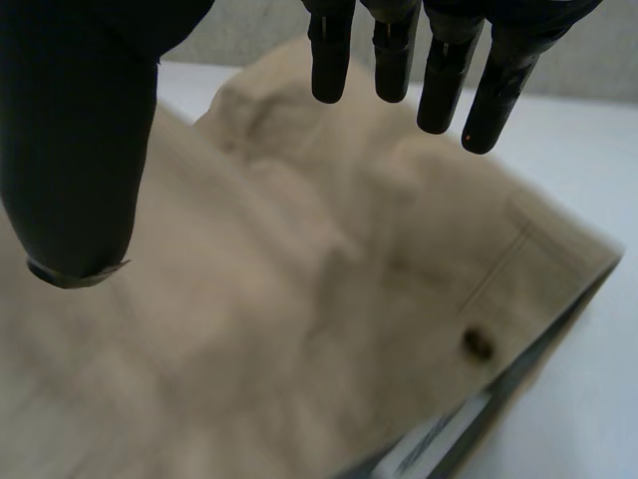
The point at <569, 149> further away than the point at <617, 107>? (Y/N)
N

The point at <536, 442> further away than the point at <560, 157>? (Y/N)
N

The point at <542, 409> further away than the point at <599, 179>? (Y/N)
N

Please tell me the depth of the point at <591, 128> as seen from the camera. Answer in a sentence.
The point at <591, 128> lies at roughly 49.8 cm from the camera.

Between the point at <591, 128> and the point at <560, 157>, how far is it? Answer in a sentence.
The distance separating the point at <560, 157> and the point at <591, 128> is roughly 12.0 cm.

